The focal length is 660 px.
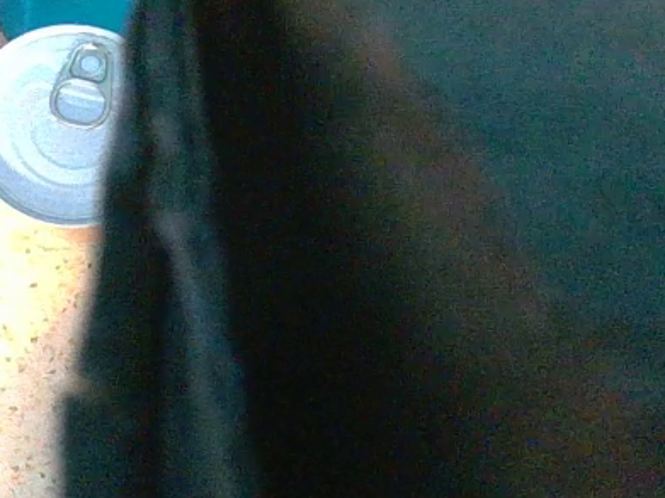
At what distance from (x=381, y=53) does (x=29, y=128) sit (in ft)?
0.415

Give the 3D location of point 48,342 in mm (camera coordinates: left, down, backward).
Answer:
(124, 41, -280)

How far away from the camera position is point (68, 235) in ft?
0.943

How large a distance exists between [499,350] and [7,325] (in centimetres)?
20.6

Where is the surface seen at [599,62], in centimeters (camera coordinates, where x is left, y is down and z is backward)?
(-8.7, -6.1, -22.4)

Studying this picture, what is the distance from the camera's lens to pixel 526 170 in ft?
0.710

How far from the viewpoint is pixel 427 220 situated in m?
0.208

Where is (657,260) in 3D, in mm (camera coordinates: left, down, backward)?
(-100, 4, -209)

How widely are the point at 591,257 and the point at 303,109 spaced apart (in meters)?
0.101

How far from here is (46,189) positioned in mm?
230

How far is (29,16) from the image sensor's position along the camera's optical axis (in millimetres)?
295

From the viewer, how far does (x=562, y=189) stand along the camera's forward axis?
215 millimetres

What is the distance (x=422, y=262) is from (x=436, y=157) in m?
0.035

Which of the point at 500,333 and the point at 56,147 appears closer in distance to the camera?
the point at 500,333

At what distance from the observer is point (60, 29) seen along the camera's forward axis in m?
0.239

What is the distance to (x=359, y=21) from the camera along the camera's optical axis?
220 millimetres

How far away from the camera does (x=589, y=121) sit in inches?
8.64

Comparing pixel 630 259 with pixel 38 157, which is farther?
pixel 38 157

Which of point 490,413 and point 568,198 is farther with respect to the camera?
point 568,198

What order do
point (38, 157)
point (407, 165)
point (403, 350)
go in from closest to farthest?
point (403, 350) → point (407, 165) → point (38, 157)

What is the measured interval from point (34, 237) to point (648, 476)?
251mm

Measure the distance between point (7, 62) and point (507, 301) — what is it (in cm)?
19.2

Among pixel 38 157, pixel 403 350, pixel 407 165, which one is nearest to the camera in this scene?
pixel 403 350
